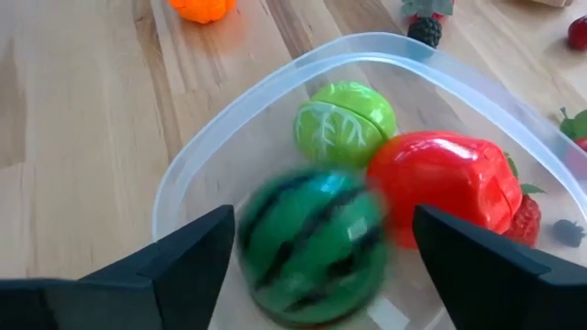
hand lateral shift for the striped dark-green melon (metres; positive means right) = -0.006
